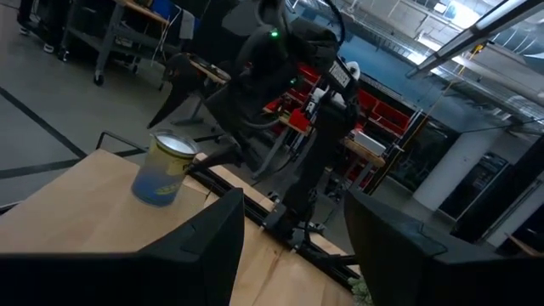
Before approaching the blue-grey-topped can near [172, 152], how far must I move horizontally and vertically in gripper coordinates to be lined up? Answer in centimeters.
left by 15.3 centimetres, down by 7.2 centimetres
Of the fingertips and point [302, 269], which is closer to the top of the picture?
the fingertips
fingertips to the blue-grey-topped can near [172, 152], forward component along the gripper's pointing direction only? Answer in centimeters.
26.7 centimetres
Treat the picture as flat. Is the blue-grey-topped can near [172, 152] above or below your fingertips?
above
